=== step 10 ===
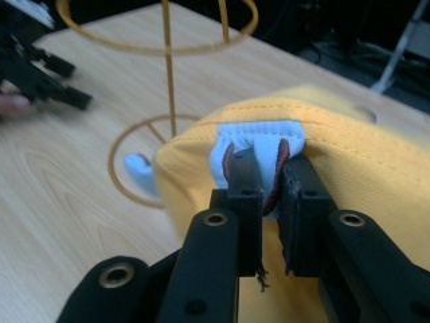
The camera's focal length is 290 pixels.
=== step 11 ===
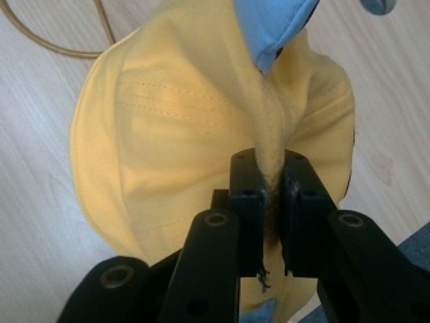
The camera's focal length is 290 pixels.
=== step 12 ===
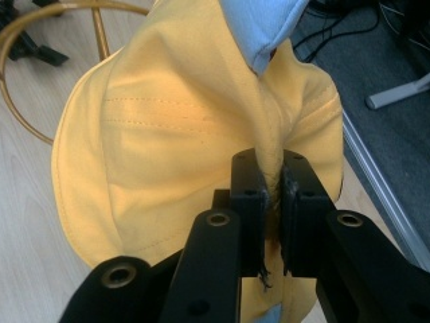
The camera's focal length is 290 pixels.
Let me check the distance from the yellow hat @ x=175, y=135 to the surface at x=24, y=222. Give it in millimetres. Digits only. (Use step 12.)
341
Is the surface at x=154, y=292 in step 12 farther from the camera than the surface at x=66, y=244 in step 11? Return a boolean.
False
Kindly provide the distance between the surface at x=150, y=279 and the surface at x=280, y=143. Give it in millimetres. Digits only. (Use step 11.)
57
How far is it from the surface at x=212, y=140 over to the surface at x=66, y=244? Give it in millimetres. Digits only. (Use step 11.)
213
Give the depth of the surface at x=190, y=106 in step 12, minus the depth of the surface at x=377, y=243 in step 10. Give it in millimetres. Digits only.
64
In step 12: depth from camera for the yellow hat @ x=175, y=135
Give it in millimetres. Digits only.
129
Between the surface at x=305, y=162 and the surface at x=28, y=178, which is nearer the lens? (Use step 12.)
surface at x=305, y=162
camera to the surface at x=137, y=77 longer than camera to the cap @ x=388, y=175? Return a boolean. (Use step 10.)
True
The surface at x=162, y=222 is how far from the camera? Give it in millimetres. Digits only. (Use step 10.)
310
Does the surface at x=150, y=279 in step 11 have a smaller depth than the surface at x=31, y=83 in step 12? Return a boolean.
True
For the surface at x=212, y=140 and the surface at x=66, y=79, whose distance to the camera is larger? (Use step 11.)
surface at x=66, y=79
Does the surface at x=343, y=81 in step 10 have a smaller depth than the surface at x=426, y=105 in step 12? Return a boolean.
True
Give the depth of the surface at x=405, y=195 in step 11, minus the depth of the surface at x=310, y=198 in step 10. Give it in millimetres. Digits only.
235
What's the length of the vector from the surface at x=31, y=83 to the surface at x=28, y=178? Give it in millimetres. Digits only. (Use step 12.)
142
